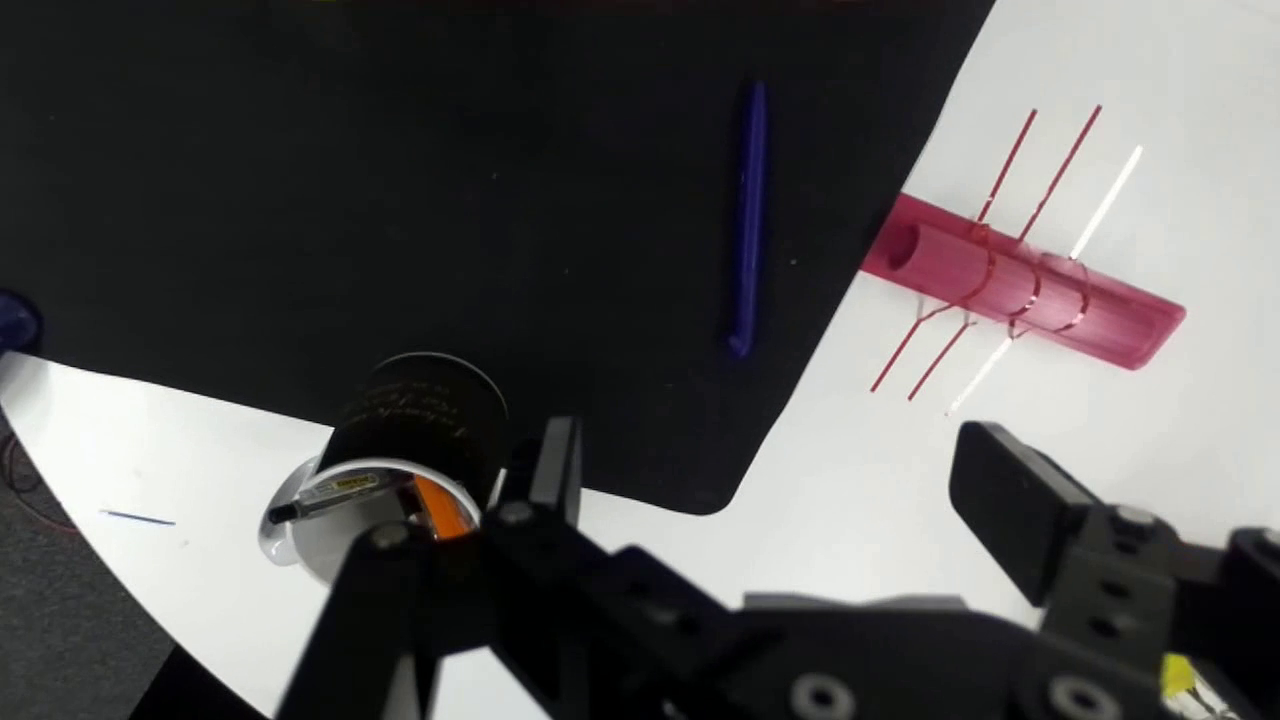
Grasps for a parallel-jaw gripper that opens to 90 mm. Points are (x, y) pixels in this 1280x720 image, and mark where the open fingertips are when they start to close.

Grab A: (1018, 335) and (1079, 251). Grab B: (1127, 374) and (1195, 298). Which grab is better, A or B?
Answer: A

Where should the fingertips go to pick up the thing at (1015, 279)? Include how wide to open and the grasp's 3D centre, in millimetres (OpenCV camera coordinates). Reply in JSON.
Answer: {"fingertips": [[999, 334], [1066, 240]], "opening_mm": 58, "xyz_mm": [216, -38, 368]}

